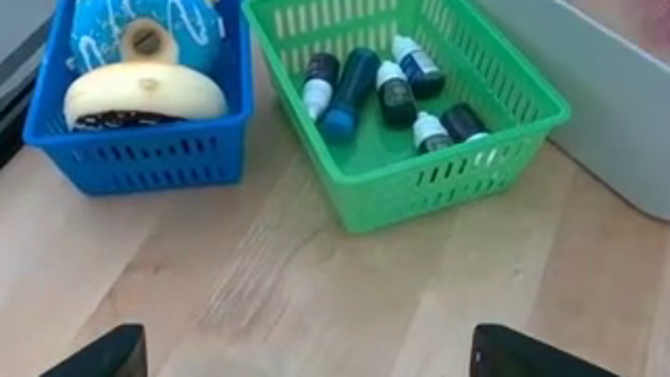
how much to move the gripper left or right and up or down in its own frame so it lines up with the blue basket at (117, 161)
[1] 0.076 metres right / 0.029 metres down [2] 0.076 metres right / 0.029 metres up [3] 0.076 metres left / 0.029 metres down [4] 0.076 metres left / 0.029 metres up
3
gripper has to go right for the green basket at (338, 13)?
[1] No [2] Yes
2
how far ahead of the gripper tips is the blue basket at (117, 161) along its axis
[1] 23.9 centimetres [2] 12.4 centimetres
1
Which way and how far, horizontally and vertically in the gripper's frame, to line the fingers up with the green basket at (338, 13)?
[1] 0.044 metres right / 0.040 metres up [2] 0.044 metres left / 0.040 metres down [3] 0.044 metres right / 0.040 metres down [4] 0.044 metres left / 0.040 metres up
1
